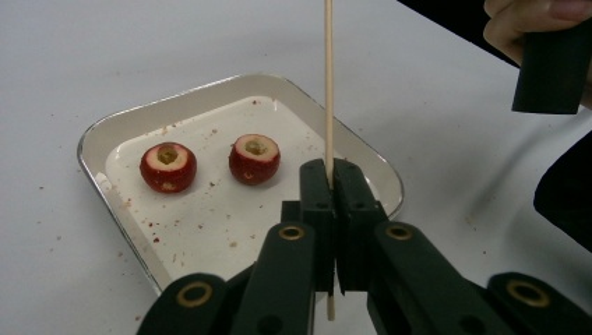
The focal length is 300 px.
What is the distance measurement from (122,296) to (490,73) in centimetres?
43.5

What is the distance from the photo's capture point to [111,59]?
0.796 feet

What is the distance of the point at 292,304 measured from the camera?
5.0 cm

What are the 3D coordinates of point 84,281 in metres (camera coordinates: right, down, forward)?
(-0.096, 0.052, 0.136)

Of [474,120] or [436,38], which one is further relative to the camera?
[436,38]

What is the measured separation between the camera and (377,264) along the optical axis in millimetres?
67

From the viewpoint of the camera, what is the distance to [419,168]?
23.1 cm

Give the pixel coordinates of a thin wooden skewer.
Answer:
(328, 69)

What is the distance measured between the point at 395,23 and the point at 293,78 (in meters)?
0.236

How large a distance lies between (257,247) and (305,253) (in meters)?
0.103

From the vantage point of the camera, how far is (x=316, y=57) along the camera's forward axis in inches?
12.24

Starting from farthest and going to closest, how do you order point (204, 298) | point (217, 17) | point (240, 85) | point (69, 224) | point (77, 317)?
1. point (217, 17)
2. point (240, 85)
3. point (69, 224)
4. point (77, 317)
5. point (204, 298)

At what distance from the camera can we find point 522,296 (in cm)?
5.4

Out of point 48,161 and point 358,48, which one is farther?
point 358,48

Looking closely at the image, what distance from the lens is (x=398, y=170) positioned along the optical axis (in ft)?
0.737

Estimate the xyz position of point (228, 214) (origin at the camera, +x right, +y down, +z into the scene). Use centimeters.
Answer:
(-3.7, 2.7, 16.9)

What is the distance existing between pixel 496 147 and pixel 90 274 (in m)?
0.312

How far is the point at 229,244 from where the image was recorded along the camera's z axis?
15.8 cm

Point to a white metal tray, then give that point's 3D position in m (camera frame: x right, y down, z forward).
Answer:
(91, 140), at (-0.114, -0.015, 0.168)
